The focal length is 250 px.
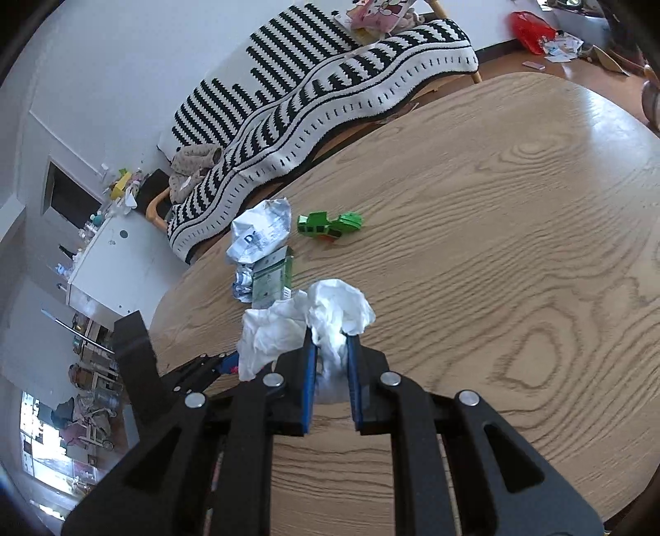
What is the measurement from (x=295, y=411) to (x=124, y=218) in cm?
189.4

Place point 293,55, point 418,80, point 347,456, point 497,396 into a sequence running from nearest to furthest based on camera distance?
point 497,396, point 347,456, point 418,80, point 293,55

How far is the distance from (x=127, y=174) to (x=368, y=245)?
2.06 m

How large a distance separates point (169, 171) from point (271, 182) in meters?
1.22

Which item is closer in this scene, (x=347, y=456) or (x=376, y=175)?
(x=347, y=456)

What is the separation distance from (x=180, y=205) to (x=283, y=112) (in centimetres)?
71.6

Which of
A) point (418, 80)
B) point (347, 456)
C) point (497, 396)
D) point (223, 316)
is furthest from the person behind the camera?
point (418, 80)

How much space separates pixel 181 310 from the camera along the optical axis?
0.49 meters

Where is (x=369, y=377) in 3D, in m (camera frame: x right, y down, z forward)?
(0.013, 0.036, 0.081)

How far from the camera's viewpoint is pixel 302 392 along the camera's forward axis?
0.242 feet

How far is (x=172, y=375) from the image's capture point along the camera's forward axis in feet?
0.66

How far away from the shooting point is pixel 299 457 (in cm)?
17.0

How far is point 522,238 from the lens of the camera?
0.15m

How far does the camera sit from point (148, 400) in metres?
0.11

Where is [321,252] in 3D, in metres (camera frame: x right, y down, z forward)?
(-0.012, -0.020, 0.287)

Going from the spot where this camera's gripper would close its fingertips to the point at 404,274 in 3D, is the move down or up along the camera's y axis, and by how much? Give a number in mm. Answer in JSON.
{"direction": "up", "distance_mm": 33}

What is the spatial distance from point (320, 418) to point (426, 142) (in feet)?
1.08

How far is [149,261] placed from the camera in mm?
1355

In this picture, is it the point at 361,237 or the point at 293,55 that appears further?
the point at 293,55

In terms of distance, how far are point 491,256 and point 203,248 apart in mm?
1239

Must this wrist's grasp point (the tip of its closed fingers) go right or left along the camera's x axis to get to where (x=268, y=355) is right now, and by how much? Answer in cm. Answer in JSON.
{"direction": "left", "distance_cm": 3.8}

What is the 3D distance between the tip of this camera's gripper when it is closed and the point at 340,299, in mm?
25

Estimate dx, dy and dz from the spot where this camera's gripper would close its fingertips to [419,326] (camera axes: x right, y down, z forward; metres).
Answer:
(0.063, 0.005, 0.047)

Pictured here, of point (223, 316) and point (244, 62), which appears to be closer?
point (223, 316)

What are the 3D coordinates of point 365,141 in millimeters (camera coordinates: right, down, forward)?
(54, -208, 366)

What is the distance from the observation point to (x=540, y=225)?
0.15m

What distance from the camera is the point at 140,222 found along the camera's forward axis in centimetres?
138.4
